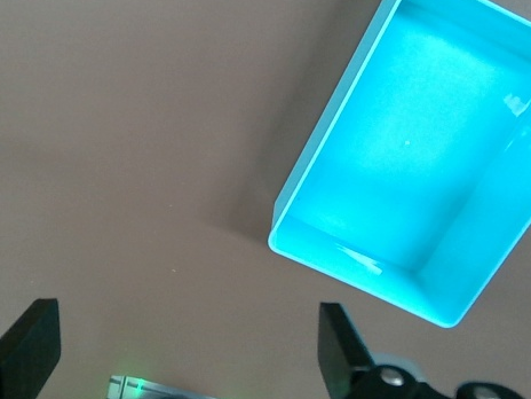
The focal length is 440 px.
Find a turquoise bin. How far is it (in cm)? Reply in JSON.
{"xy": [450, 131], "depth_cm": 54.6}
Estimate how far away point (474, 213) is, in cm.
54.7
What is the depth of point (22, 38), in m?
0.548
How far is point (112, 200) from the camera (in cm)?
59.5
